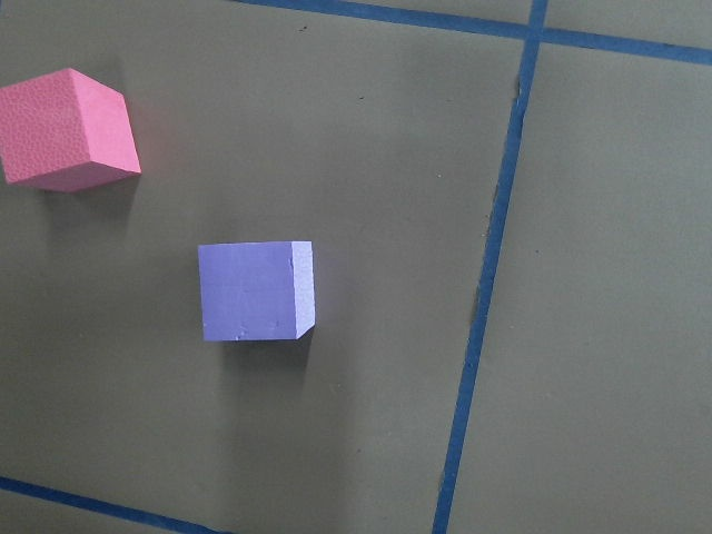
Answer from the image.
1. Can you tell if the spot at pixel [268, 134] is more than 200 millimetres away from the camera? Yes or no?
Yes
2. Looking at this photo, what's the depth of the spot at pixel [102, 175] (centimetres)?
36.4
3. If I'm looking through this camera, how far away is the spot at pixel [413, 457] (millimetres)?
373
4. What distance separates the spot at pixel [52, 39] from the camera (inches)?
15.2
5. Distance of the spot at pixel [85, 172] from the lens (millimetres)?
347
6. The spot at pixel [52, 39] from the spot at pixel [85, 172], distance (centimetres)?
12.4
